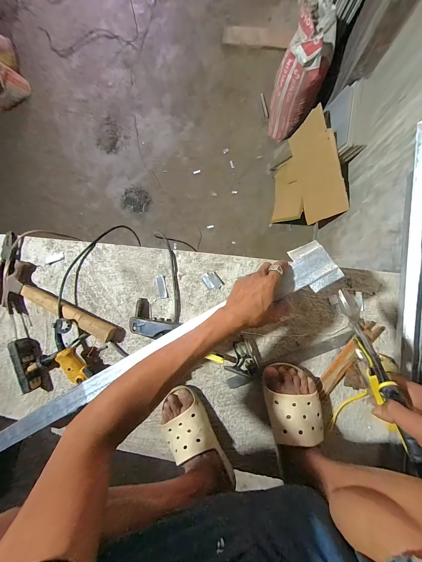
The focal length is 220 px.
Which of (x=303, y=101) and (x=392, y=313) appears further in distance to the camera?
(x=303, y=101)

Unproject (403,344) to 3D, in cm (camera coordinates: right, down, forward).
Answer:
(38.3, 12.8, 42.9)

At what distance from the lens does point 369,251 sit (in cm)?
85.4

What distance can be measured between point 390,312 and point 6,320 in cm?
94.5

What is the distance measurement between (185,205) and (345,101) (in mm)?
1079

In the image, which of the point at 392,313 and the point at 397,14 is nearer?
the point at 392,313

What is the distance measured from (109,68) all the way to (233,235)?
1563mm

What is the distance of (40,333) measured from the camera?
57.3 cm

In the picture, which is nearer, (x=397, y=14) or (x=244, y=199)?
(x=397, y=14)

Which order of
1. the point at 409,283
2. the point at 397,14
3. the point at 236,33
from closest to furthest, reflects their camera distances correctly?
1. the point at 409,283
2. the point at 397,14
3. the point at 236,33

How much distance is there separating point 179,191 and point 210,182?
24.6 centimetres

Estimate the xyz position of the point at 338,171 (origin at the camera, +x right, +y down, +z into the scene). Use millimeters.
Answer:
(633, -544, 1073)

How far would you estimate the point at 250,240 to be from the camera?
1641mm

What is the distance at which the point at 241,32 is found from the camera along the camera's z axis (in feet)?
5.13

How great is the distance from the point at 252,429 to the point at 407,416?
336 millimetres

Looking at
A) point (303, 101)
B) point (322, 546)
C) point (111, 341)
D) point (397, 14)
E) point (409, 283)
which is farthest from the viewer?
point (303, 101)

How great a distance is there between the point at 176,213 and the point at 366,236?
1.22m

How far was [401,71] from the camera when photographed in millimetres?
798

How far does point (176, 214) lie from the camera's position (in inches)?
64.31

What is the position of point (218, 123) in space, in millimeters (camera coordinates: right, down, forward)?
(55, -1160, 1588)

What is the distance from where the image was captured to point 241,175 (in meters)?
1.60

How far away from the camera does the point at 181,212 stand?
1.63 metres

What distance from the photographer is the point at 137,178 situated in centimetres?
169.9
